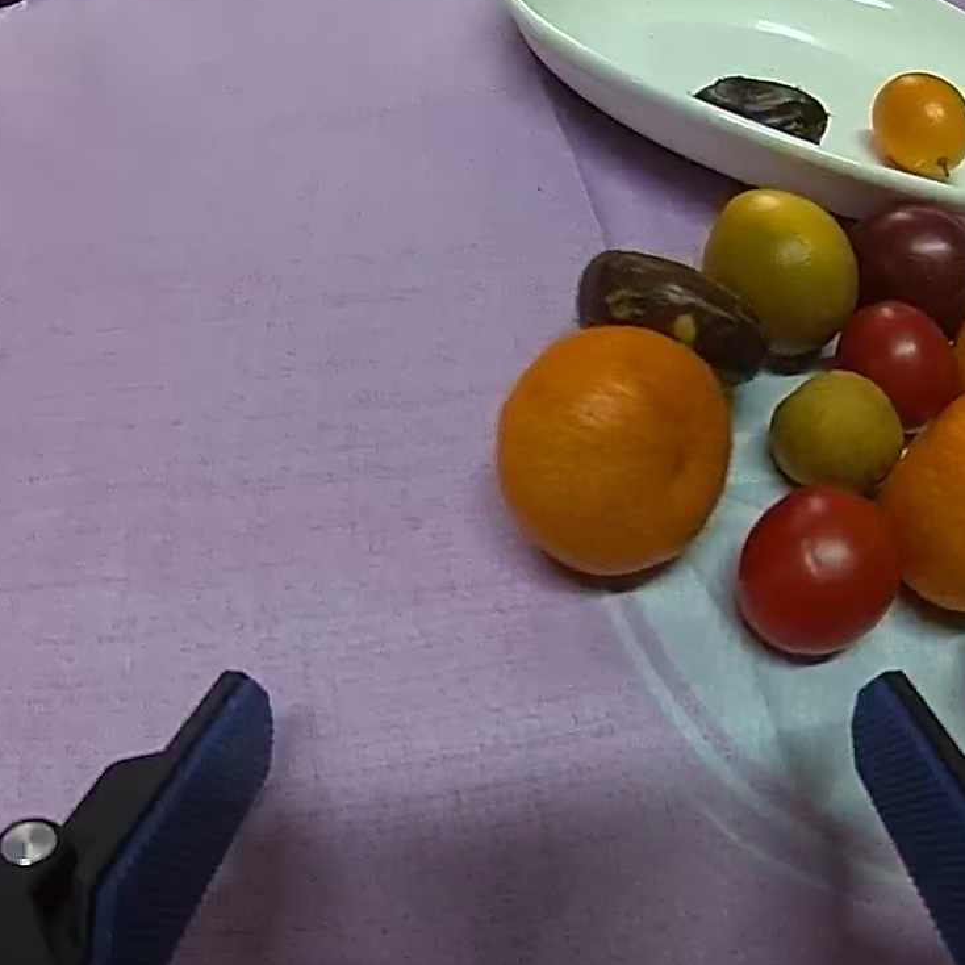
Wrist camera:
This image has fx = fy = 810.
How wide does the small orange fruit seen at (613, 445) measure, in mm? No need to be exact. Something like 39 millimetres.
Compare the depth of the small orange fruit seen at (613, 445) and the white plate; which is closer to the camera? The small orange fruit, I think.
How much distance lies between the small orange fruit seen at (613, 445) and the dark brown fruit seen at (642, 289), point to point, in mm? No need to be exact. It's about 45 millimetres.
